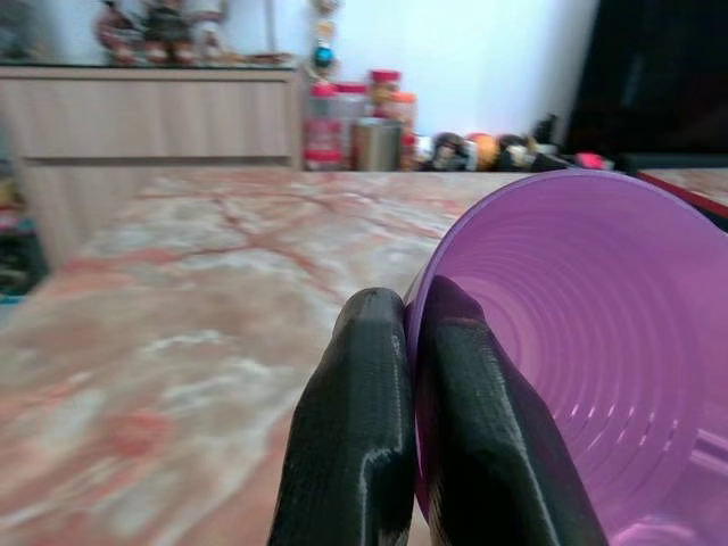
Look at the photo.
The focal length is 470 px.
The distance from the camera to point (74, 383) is 33.5 cm.
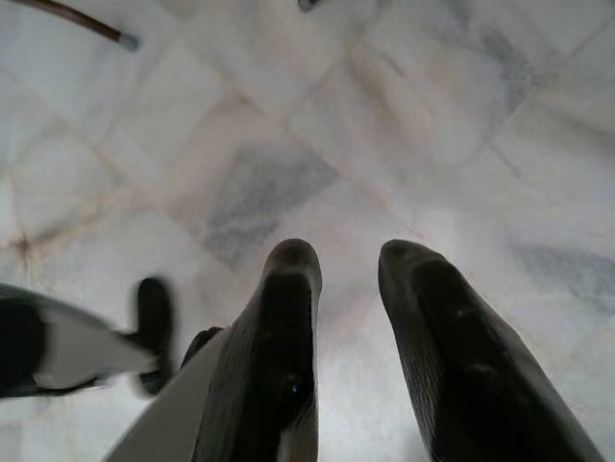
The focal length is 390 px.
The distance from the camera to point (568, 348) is 60.7 cm.
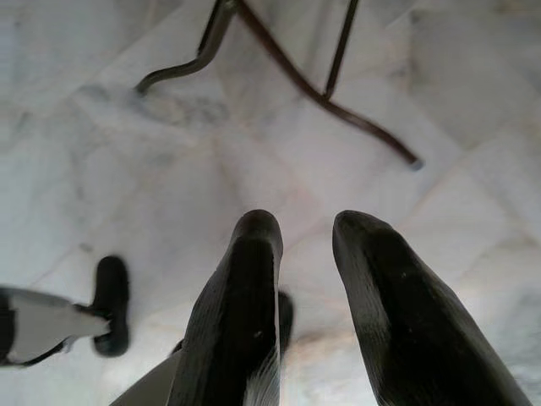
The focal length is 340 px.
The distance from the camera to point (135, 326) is 68.3 cm.
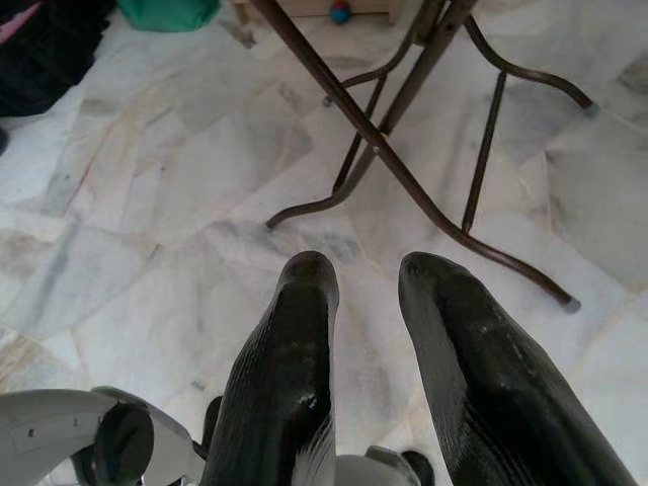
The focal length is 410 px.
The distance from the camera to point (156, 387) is 84.3 cm.
